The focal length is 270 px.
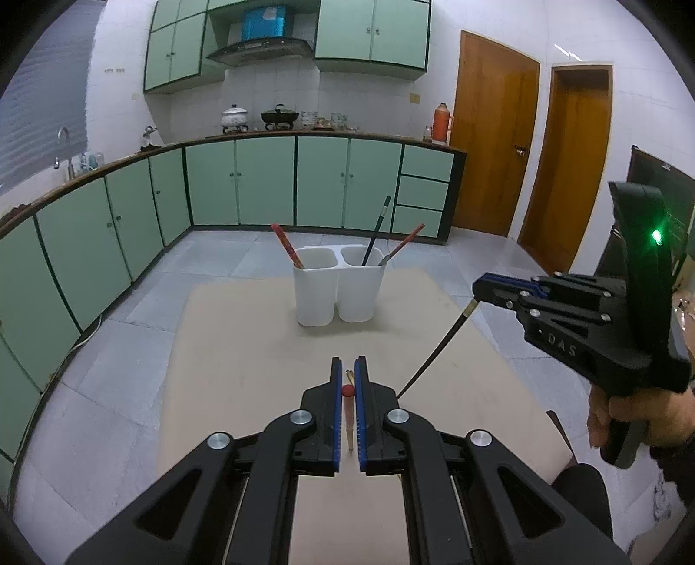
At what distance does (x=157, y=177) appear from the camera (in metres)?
1.360

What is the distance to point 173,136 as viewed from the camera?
1906 millimetres

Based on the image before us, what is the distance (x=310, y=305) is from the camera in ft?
1.435

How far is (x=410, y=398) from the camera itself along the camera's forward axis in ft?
1.186

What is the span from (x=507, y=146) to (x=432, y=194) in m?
1.137

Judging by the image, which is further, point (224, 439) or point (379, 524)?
point (379, 524)

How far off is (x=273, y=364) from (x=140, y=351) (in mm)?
1018

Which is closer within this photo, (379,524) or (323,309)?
(379,524)

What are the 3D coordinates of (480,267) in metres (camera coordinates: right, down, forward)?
(1.002, -0.214, 1.820)

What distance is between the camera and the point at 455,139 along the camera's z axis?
1.954 m

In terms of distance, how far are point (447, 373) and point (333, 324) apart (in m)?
0.217

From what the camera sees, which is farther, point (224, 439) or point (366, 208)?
point (366, 208)

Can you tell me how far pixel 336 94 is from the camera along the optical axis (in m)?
1.782

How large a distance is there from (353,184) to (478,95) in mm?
1506

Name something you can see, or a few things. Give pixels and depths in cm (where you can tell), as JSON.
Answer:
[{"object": "beige table", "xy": [243, 348], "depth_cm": 41.1}, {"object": "black chopstick", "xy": [434, 352]}, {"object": "red chopstick", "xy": [286, 245], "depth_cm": 34.4}, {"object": "white two-compartment holder", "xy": [339, 283], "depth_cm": 42.9}, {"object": "red-patterned chopstick", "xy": [348, 391]}]

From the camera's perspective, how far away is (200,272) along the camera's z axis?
149.5cm

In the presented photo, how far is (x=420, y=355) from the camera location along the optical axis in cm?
43.1

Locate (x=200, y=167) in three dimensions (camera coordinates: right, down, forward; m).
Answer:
(-1.142, -1.000, 1.674)
